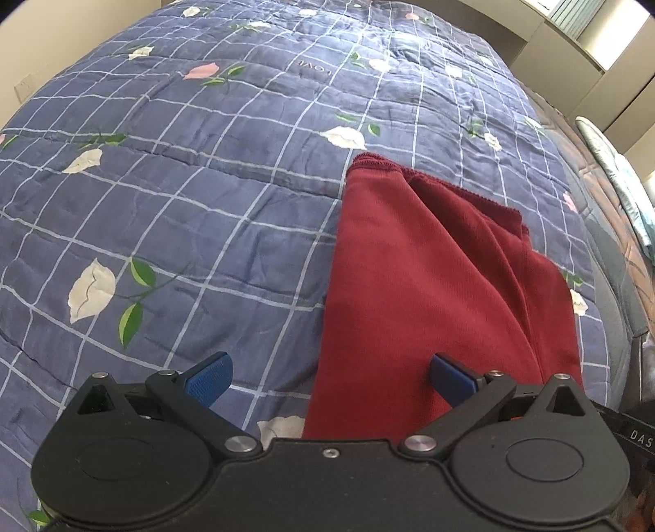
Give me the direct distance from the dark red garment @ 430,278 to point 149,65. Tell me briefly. 48.4 cm or so.
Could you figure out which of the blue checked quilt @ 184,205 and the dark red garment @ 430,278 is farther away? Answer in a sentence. I think the blue checked quilt.
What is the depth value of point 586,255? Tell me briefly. About 35.4 cm.
